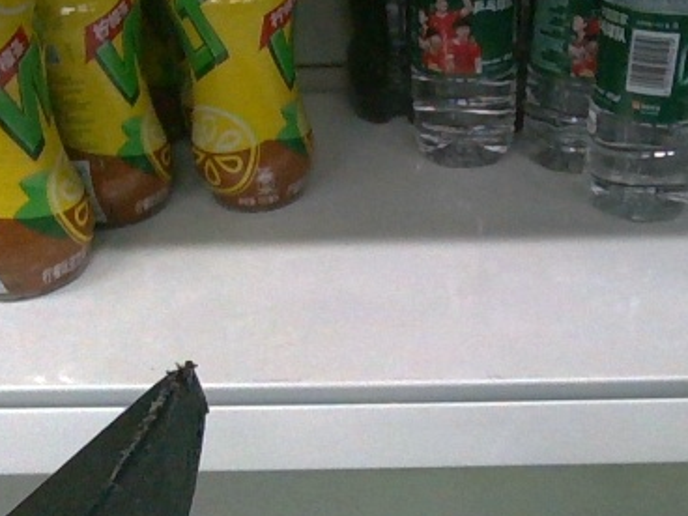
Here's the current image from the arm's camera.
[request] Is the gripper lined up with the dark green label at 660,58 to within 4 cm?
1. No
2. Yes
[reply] 1
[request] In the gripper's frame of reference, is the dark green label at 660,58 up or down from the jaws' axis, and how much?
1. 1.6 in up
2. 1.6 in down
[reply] 2
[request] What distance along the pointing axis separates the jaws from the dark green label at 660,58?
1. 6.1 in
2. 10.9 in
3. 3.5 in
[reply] 2
